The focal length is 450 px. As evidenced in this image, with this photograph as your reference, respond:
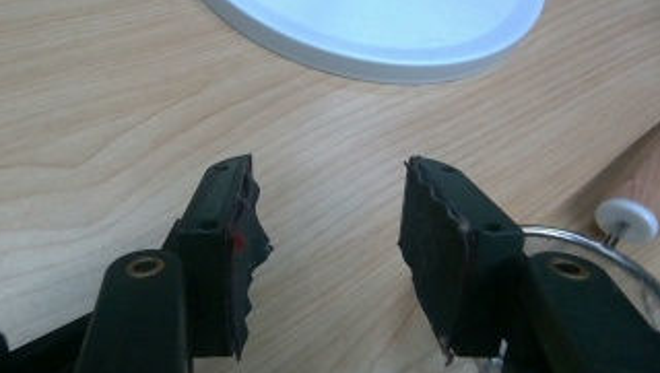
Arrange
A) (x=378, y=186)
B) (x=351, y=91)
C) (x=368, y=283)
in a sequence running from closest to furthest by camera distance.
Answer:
(x=368, y=283) < (x=378, y=186) < (x=351, y=91)

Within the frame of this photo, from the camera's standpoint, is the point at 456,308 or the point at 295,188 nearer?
the point at 456,308

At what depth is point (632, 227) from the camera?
0.175 metres

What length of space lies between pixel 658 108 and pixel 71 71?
0.287 m

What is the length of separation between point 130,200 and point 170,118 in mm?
40

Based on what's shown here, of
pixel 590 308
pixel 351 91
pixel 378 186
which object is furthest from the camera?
pixel 351 91

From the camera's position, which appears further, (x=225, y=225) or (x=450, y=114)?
(x=450, y=114)

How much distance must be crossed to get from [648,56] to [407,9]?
0.482 ft

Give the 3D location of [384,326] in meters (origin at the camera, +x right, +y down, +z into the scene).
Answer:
(0.018, 0.048, 0.156)

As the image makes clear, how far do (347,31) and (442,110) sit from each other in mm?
58

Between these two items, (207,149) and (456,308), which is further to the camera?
(207,149)

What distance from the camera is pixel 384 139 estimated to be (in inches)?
7.74

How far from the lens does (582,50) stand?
0.259 meters

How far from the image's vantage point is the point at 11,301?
0.132 m

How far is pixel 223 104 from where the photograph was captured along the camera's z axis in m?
0.187

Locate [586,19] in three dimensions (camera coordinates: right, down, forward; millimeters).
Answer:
(150, -98, 275)

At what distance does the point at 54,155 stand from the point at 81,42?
60 millimetres

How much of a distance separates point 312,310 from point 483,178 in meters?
0.096

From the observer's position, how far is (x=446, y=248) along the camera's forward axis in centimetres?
8.4

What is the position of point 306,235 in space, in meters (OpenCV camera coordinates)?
(-0.009, 0.018, 0.166)

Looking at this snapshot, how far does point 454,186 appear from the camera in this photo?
0.301 feet

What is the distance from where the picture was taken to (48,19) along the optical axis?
189 mm

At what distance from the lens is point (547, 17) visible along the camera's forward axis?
0.268 meters
